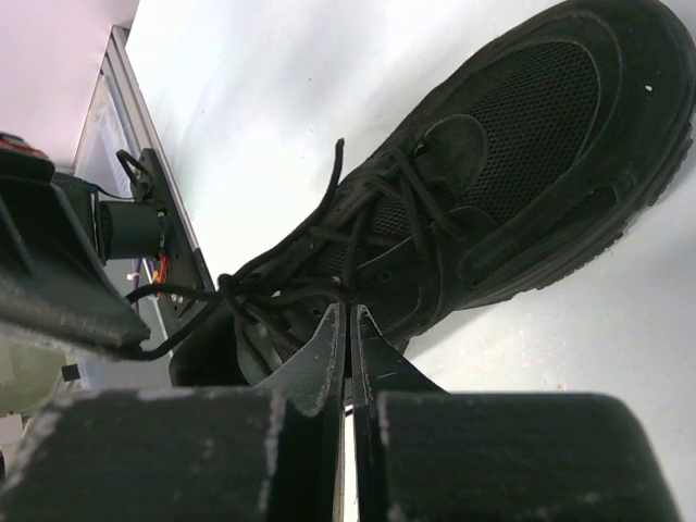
3D dist the point at column 410, row 281 to the point at column 386, row 389 = 8.7 cm.
deeper object, the point at column 587, row 270 vs the point at column 536, row 103 = The point at column 587, row 270.
which nearer the point at column 410, row 281 vs the point at column 182, row 129 = The point at column 410, row 281.
the point at column 536, row 103–the point at column 185, row 361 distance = 20.5 cm.
the point at column 182, row 129 to the point at column 587, row 270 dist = 41.8 cm.
additional distance the point at column 82, row 343 beyond the point at column 386, row 389 = 5.9 cm.
distance camera to the point at column 185, row 361 = 22.9 cm.
